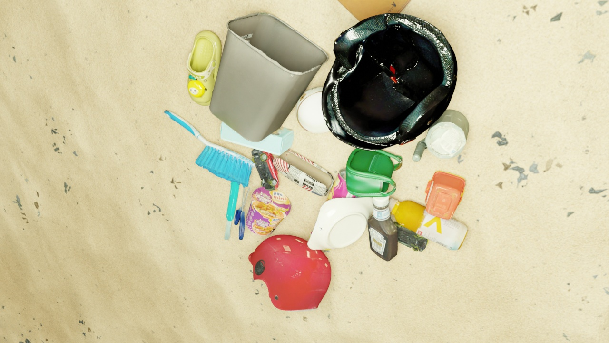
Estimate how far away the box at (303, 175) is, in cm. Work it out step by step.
Edge pixels: (276, 157), (330, 189)
Real size across the view ≈ 16.1 cm
Size in the image = sqrt((330 - 276)^2 + (189 - 157)^2) = 63 px
Focal length ≈ 440 px
Distance = focal length * real size / size in the image = 440 * 16.1 / 63 = 112.4 cm
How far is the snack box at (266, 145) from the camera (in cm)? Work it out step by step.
Edge pixels: (220, 136), (293, 142)
Real size across the view ≈ 18.5 cm
Size in the image = sqrt((293 - 220)^2 + (142 - 136)^2) = 73 px
Distance = focal length * real size / size in the image = 440 * 18.5 / 73 = 111.5 cm
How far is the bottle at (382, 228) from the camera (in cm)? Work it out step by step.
Edge pixels: (379, 197), (386, 260)
Real size across the view ≈ 15.4 cm
Size in the image = sqrt((386 - 379)^2 + (260 - 197)^2) = 63 px
Distance = focal length * real size / size in the image = 440 * 15.4 / 63 = 107.6 cm
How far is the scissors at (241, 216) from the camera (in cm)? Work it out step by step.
Edge pixels: (245, 187), (239, 239)
Real size across the view ≈ 14.5 cm
Size in the image = sqrt((245 - 239)^2 + (239 - 187)^2) = 52 px
Distance = focal length * real size / size in the image = 440 * 14.5 / 52 = 122.7 cm
